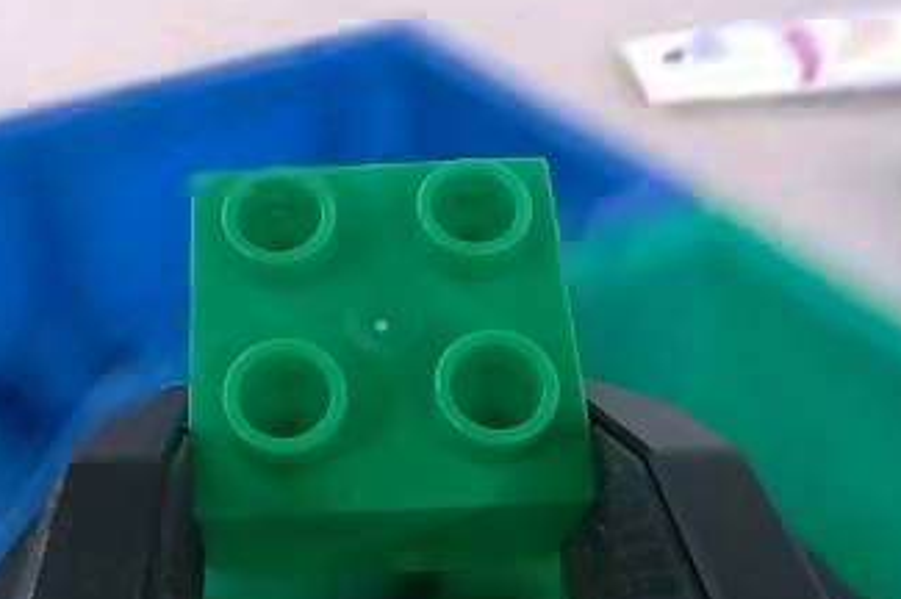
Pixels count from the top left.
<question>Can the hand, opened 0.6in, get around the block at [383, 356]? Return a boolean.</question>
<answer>false</answer>
